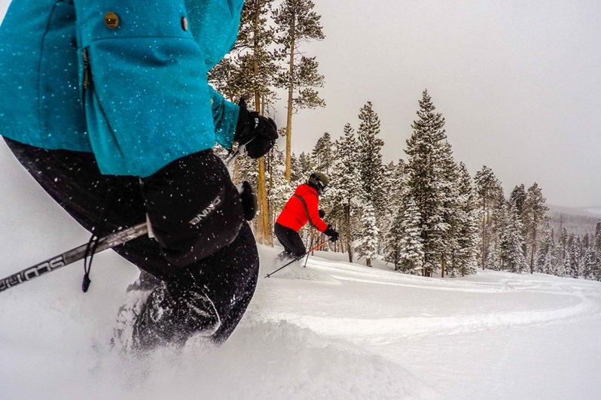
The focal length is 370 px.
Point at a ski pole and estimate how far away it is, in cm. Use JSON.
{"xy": [297, 258], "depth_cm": 503.9}
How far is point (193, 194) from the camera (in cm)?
144.8
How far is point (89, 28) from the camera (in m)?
1.36
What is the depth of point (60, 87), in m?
1.43
